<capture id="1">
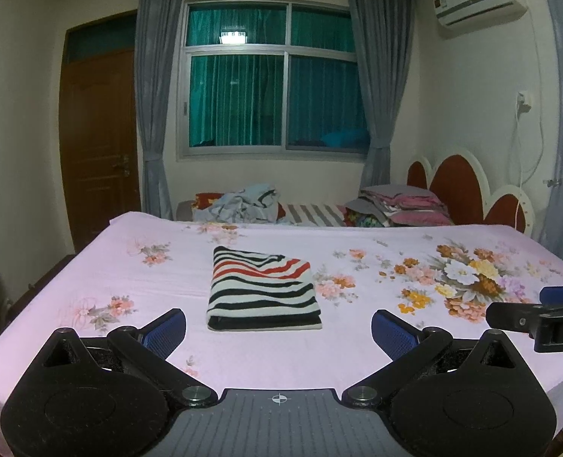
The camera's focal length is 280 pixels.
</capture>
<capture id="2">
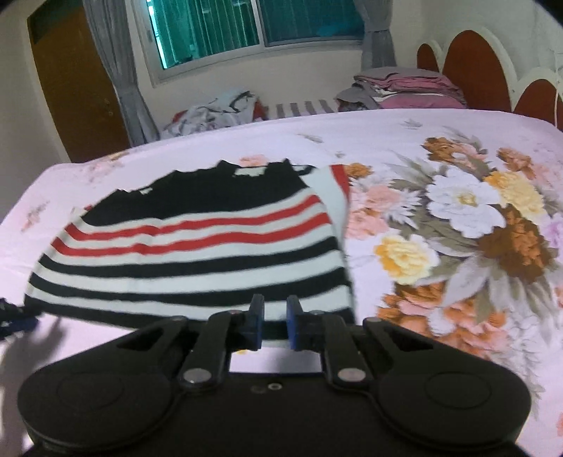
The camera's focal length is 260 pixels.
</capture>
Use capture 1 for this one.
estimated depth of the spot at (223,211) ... 1.680 m.
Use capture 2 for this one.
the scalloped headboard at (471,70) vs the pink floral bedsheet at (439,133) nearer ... The pink floral bedsheet.
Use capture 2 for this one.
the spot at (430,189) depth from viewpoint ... 0.301 m.
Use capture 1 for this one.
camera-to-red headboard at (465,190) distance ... 1.590 m.
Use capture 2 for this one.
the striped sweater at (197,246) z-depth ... 0.273 m.
